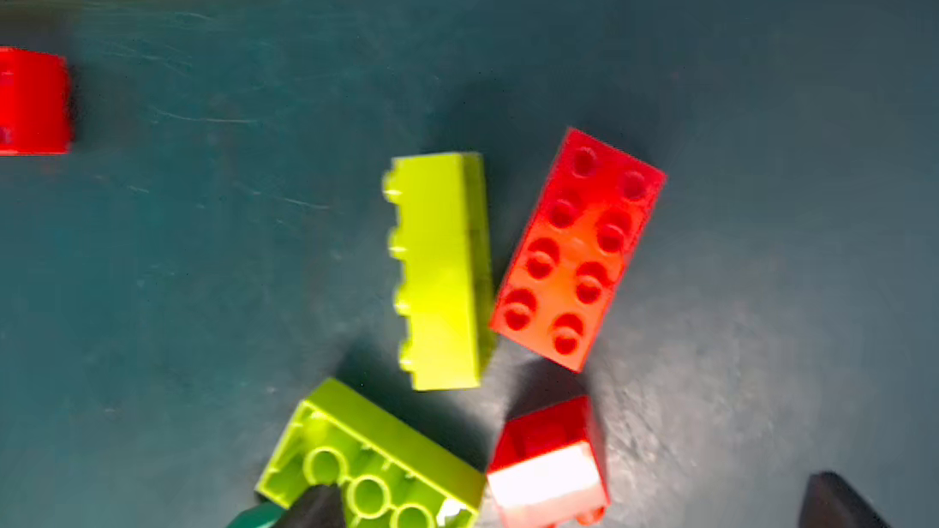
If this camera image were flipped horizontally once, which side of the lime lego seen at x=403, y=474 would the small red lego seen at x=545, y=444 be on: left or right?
Left
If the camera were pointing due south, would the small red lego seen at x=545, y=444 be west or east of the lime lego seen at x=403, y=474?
West
